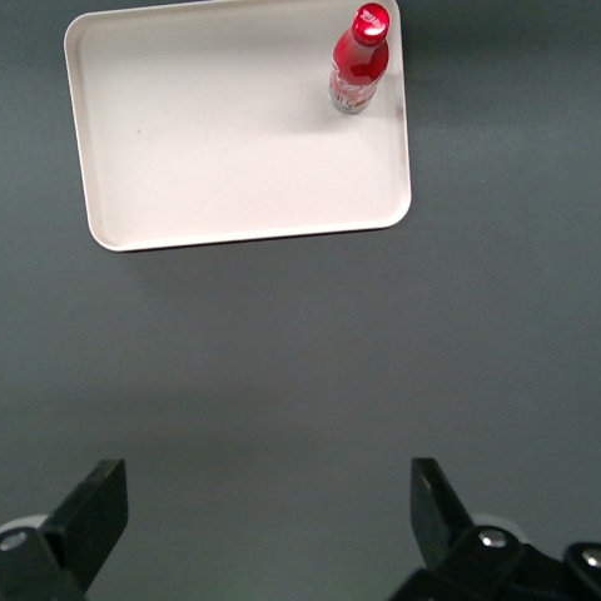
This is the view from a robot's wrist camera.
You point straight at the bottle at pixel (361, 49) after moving 2.5 inches right and 9.0 inches up.
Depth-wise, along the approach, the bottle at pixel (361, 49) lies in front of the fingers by 10.8 inches.
